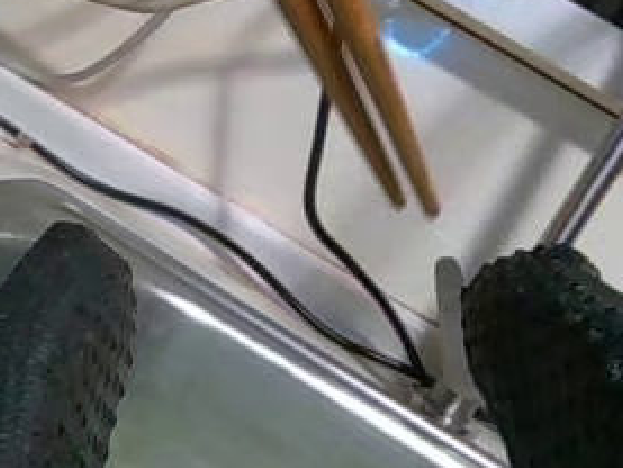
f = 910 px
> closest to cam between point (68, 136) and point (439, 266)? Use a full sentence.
Of point (68, 136) and point (439, 266), the shallower in depth is point (439, 266).
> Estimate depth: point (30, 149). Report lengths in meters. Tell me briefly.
Point (30, 149) is at a depth of 0.555 m.
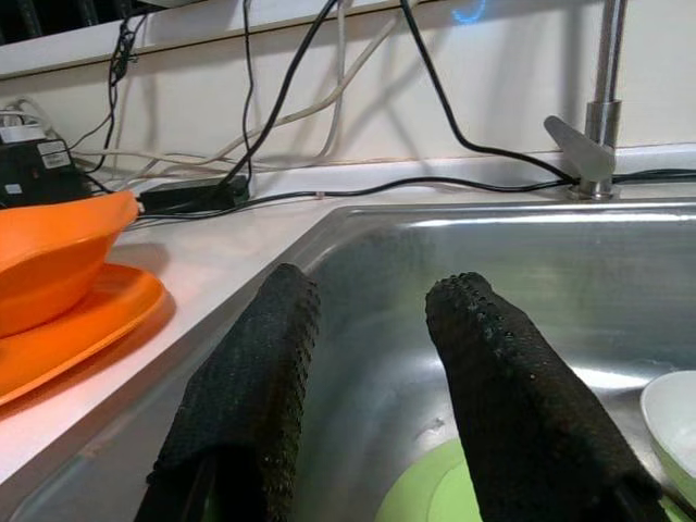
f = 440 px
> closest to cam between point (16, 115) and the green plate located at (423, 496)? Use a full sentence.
Of point (16, 115) and the green plate located at (423, 496), the shallower in depth is the green plate located at (423, 496).
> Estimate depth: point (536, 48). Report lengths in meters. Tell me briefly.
Point (536, 48) is at a depth of 0.447 m.
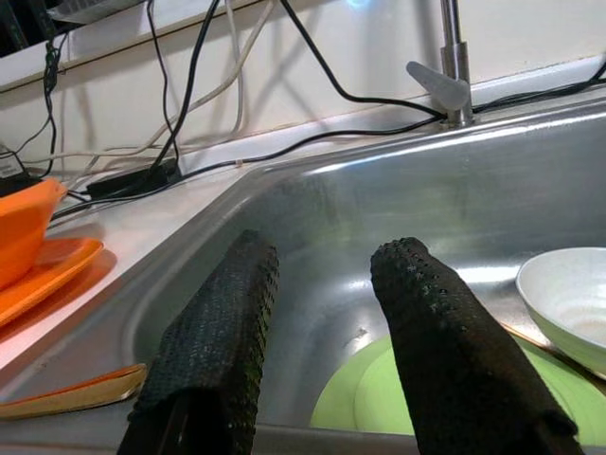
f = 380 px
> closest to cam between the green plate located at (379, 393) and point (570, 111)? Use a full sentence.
Of the green plate located at (379, 393) and point (570, 111), the shallower in depth is the green plate located at (379, 393).
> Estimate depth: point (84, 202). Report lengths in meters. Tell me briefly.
Point (84, 202) is at a depth of 0.550 m.
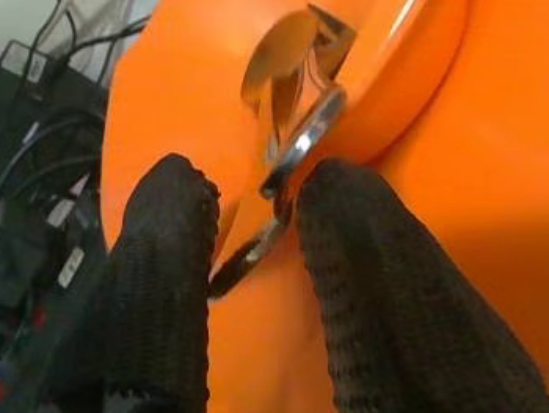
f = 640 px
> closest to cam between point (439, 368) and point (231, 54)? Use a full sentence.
Of point (439, 368) and point (231, 54), the shallower in depth is point (439, 368).
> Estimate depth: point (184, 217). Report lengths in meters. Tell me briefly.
Point (184, 217) is at a depth of 0.083 m.
